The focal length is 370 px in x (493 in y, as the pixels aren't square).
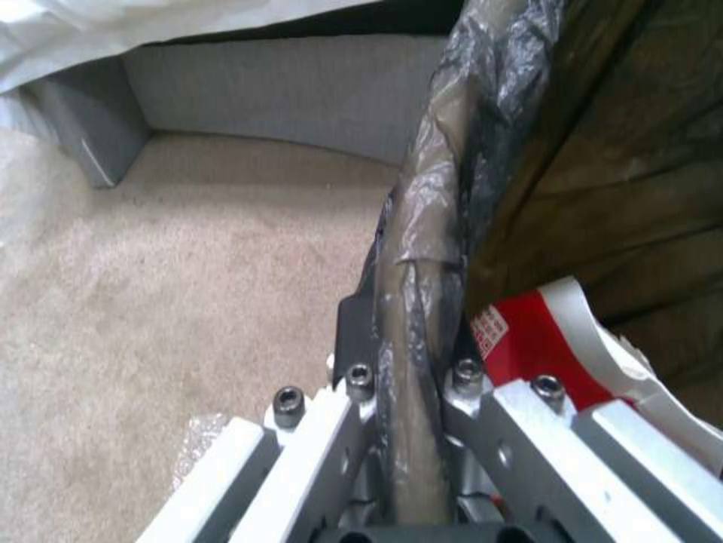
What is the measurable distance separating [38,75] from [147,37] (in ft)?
0.668

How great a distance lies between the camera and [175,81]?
2.319 feet

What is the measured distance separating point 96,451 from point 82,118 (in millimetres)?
453

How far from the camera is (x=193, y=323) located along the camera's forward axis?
519 mm

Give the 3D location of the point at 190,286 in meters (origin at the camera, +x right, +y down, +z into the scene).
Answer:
(-0.258, 0.013, 0.556)

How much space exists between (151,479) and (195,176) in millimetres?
435

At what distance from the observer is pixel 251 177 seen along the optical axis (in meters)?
0.679

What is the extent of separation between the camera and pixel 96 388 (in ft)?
1.586

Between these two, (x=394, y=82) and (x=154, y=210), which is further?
(x=154, y=210)

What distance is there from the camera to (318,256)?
21.93 inches

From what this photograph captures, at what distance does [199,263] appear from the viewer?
1.898 ft

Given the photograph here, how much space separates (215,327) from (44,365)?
0.819ft

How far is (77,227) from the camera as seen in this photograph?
0.665 meters

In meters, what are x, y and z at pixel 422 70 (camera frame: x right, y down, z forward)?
(0.086, -0.219, 0.525)

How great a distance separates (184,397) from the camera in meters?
0.461

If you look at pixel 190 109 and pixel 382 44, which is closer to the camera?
pixel 382 44

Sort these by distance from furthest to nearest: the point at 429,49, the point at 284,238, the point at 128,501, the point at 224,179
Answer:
the point at 224,179
the point at 284,238
the point at 429,49
the point at 128,501

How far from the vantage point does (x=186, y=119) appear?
75.8 centimetres

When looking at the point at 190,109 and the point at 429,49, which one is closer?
the point at 429,49

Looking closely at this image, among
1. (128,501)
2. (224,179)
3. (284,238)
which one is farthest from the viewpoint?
(224,179)

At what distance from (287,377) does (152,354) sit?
0.199 meters

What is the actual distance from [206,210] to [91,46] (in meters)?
0.235

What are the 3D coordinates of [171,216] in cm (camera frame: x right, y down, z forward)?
(-33.6, -7.7, 64.7)
